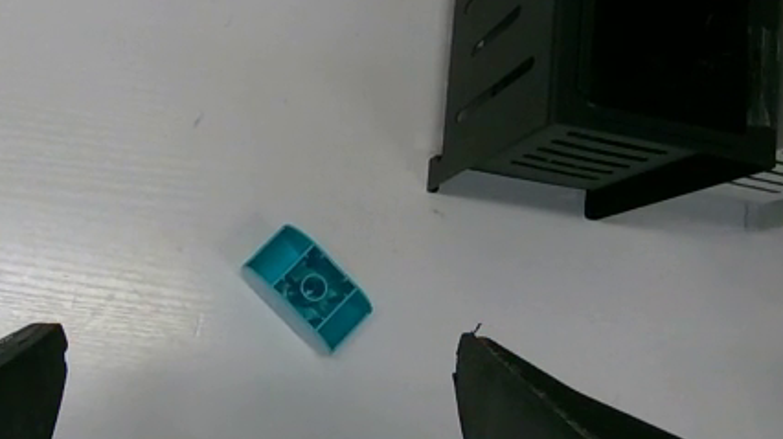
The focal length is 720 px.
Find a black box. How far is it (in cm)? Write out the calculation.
Position in the image: (612, 70)
Edge pixels: (454, 14), (777, 20)
Span in the image = √((777 − 454)² + (20 − 14)²) = 323 px
Real span ≈ 15.4 cm
Distance from the camera = focal length × real span ÷ span in the image = 720 × 15.4 ÷ 323 = 34.3 cm
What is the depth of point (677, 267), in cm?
43.5
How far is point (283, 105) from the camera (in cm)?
40.1
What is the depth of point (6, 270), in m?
0.363
